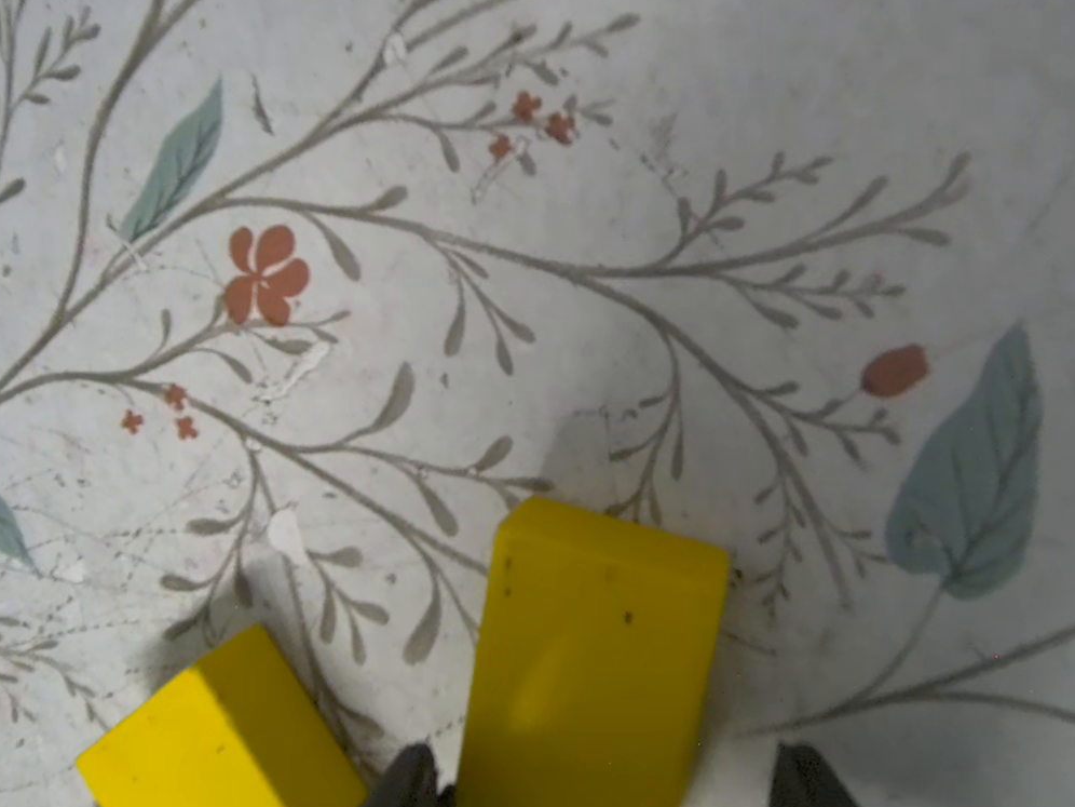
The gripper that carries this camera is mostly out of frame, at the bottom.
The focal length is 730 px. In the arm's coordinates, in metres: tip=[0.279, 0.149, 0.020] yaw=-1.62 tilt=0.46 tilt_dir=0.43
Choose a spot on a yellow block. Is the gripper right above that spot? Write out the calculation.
Yellow block: pixel (607, 595)
Going straight down, the gripper lands at: (620, 784)
Offset right in the image ≈ 0.000 m
Offset up in the image ≈ 0.025 m
Image right, in the arm's axes = (cos(yaw), sin(yaw)) = (cos(-1.62), sin(-1.62)) = (-0.049, -0.999)
Image up, in the arm's axes = (-sin(yaw), cos(yaw)) = (0.999, -0.049)
Move = offset right × image right + offset up × image up = 0.000 × (-0.049, -0.999) + 0.025 × (0.999, -0.049) = (0.025, -0.001) m
Goal = tip + move = (0.279, 0.149) + (0.025, -0.001) = (0.304, 0.148) m
Distance to move = √(0.025² + (-0.001)²) = 0.025 m
Lined up (within 0.02 m)? 0.025 ≥ 0.02, so no
